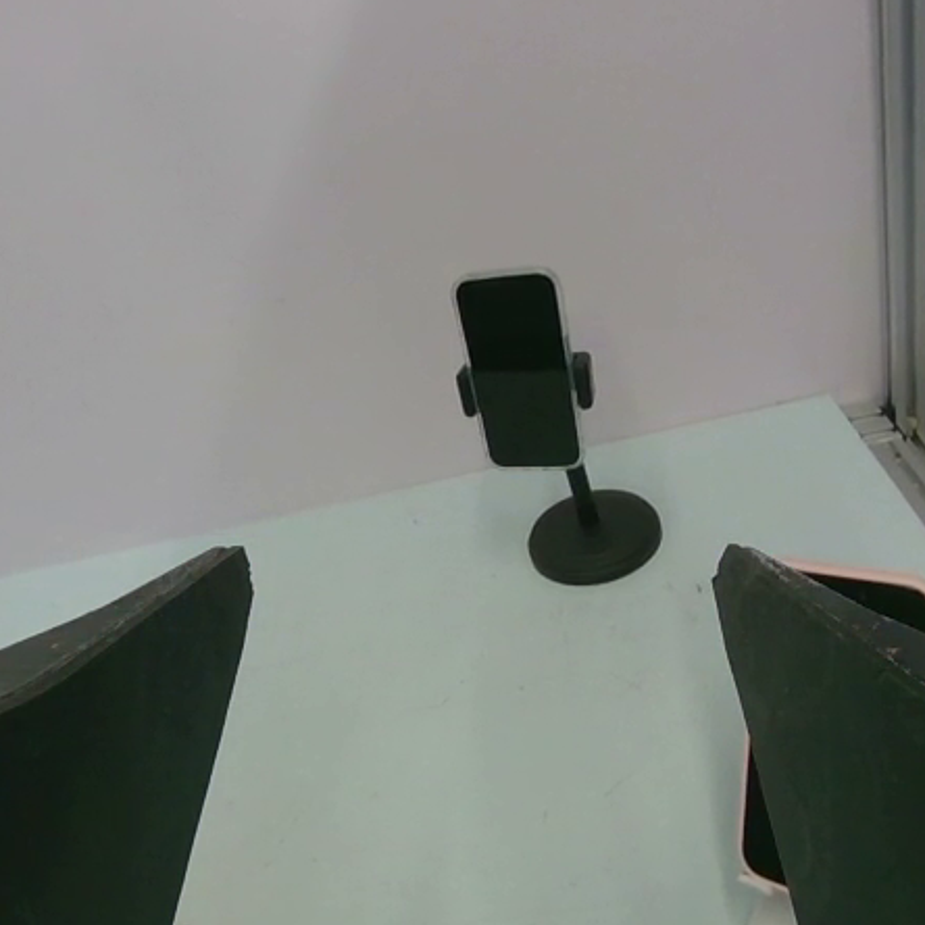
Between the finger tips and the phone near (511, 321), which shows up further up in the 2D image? the phone near (511, 321)
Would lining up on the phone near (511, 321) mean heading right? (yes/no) yes
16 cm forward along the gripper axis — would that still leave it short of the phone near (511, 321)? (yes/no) yes
